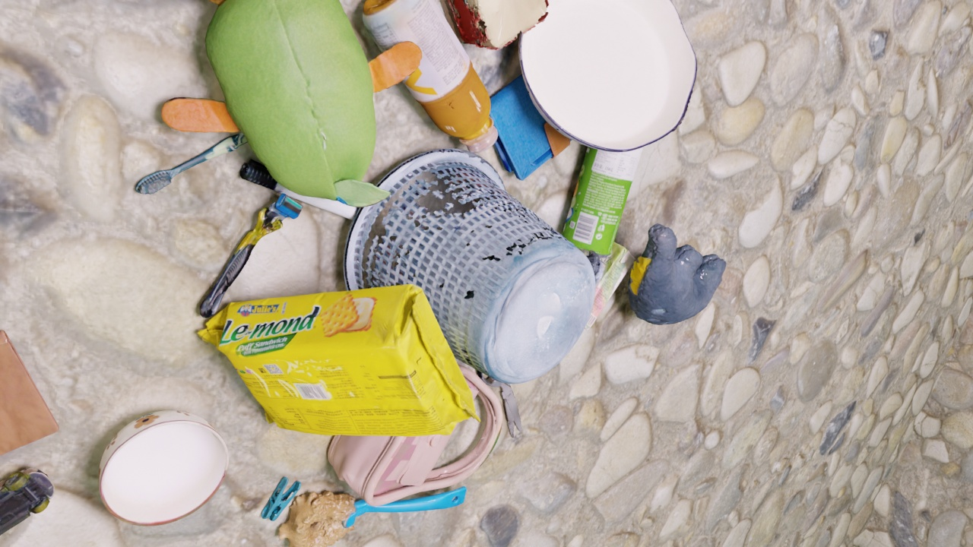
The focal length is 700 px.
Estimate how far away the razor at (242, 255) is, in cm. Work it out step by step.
Opposite edges: (294, 199), (199, 312)
Physical size across the line of sight ~ 14.2 cm
Apparent size = sqrt((294 - 199)**2 + (312 - 199)**2) = 148 px
Distance = focal length * physical size / apparent size = 700 * 14.2 / 148 = 67.2 cm
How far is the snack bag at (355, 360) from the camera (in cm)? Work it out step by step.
Opposite edges: (200, 337), (433, 313)
Physical size across the line of sight ~ 22.6 cm
Apparent size = sqrt((433 - 200)**2 + (337 - 313)**2) = 234 px
Distance = focal length * physical size / apparent size = 700 * 22.6 / 234 = 67.6 cm
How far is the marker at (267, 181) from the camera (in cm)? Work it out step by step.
Opposite edges: (241, 166), (354, 215)
Physical size across the line of sight ~ 12.1 cm
Apparent size = sqrt((354 - 241)**2 + (215 - 166)**2) = 123 px
Distance = focal length * physical size / apparent size = 700 * 12.1 / 123 = 68.9 cm
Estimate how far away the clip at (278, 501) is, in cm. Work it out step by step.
Opposite edges: (295, 481), (271, 521)
Physical size across the line of sight ~ 5.4 cm
Apparent size = sqrt((295 - 271)**2 + (521 - 481)**2) = 47 px
Distance = focal length * physical size / apparent size = 700 * 5.4 / 47 = 80.4 cm
